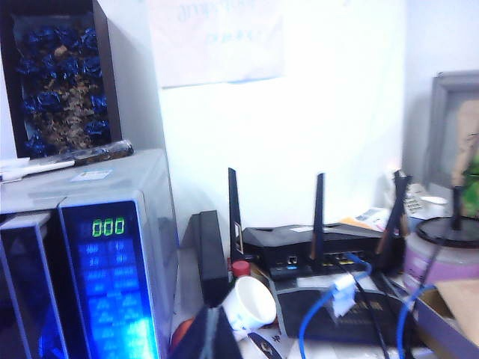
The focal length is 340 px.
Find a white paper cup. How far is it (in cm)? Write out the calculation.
Position in the image: (248, 306)
Opposite edges: (235, 284), (259, 327)
Apparent size = sqrt((259 - 235)^2 + (327 - 284)^2) = 49 px
Actual size: about 6.6 cm
Distance from the camera = focal length * actual size / apparent size = 340 * 6.6 / 49 = 45.8 cm
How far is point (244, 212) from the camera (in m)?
0.855
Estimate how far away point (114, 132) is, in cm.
79.6
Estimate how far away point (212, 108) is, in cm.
77.6
